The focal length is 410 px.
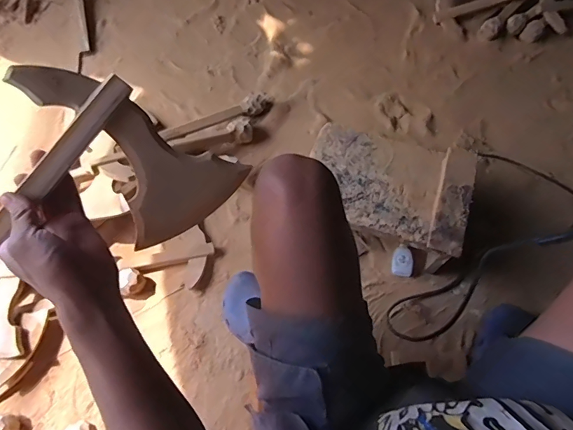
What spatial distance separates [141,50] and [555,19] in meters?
1.162

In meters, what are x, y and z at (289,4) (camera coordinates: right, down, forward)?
(0.009, -0.634, 1.236)

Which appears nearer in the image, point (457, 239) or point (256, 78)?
point (457, 239)

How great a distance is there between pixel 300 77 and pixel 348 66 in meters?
0.145

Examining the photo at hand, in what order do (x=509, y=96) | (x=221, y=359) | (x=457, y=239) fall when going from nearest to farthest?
(x=457, y=239)
(x=221, y=359)
(x=509, y=96)

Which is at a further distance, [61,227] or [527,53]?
[527,53]

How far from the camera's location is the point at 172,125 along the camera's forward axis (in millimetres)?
1053

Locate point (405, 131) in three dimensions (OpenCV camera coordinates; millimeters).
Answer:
(309, -217, 1063)

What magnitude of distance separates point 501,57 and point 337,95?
0.478 metres

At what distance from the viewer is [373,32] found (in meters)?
1.204

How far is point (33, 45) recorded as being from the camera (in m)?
1.159

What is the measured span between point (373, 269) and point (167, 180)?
580 millimetres

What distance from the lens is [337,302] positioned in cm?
44.8

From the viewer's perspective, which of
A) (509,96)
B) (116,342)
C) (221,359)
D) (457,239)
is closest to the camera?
(116,342)

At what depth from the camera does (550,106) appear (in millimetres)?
1078

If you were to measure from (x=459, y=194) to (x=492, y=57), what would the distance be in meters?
0.579

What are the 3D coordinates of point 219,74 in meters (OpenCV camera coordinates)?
(-0.181, -0.381, 1.114)

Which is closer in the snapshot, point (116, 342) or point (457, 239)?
point (116, 342)

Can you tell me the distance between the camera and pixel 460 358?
2.687ft

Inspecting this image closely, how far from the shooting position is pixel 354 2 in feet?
4.085

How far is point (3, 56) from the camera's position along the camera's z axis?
1.118 meters

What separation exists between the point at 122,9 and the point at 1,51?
13.66 inches

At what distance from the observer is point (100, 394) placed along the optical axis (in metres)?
0.359
